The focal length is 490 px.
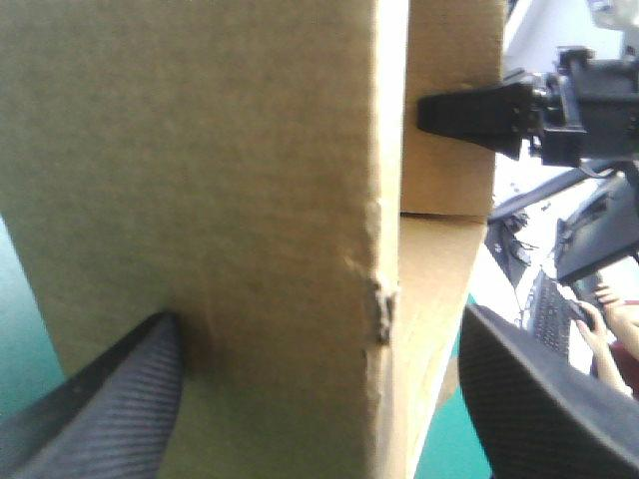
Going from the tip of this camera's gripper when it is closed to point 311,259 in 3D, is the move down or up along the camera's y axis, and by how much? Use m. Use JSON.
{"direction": "up", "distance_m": 0.023}

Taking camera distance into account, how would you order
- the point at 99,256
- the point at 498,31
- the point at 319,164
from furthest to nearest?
the point at 498,31
the point at 99,256
the point at 319,164

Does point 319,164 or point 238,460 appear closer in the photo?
point 319,164

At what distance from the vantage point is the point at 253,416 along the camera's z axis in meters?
0.12

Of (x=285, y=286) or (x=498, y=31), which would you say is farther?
(x=498, y=31)

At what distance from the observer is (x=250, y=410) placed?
0.391 feet

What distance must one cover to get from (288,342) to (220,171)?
4.0 cm

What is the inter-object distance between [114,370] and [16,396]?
286 mm

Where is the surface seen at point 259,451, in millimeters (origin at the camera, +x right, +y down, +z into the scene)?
(-14, 59, 123)

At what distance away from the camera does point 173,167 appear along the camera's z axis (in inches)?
4.05

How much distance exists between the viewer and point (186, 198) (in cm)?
10.4

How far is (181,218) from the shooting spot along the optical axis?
10.7 centimetres

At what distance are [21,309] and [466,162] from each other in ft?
1.04

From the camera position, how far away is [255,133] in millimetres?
92

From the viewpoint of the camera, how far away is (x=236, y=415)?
0.401 ft

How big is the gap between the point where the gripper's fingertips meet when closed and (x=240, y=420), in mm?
28

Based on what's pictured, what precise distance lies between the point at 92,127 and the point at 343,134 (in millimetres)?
58

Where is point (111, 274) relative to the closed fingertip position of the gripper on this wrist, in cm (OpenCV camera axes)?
(-5.2, -1.7, 0.3)

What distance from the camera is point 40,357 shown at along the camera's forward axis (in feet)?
1.10

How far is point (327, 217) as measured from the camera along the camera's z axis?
0.09m

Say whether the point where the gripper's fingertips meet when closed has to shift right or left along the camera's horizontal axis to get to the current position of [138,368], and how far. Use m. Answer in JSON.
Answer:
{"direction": "left", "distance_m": 0.035}

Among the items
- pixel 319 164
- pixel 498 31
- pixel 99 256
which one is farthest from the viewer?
pixel 498 31

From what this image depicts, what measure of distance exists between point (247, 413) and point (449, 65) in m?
0.26

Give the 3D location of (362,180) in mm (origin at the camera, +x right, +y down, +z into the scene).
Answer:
(8, -6, 87)

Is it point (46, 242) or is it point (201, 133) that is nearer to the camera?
point (201, 133)

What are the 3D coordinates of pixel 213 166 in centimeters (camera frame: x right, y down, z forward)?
(-2.0, -1.0, 9.9)

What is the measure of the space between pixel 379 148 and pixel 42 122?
0.08 meters
